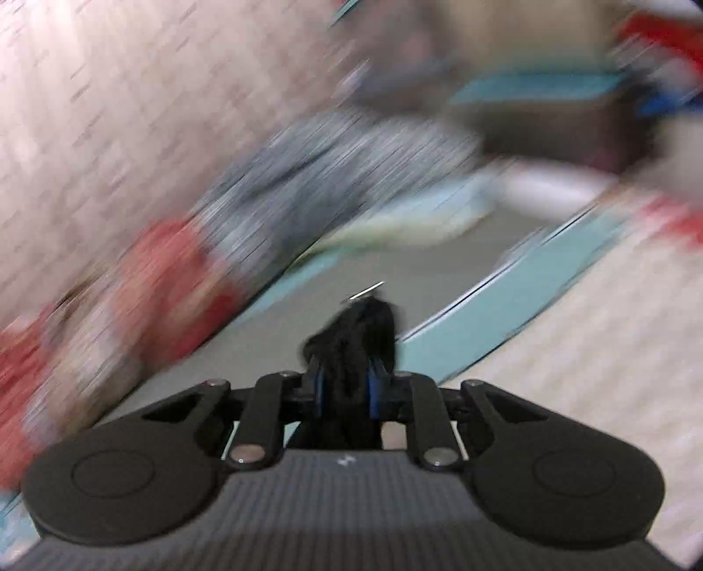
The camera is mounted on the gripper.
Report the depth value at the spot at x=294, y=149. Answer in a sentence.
That's 0.602 metres.
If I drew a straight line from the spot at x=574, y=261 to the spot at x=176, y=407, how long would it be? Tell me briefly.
Roughly 0.335 metres.
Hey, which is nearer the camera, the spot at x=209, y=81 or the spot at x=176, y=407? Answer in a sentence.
The spot at x=176, y=407 is nearer.
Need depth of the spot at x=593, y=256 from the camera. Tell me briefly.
Approximately 0.253 metres.
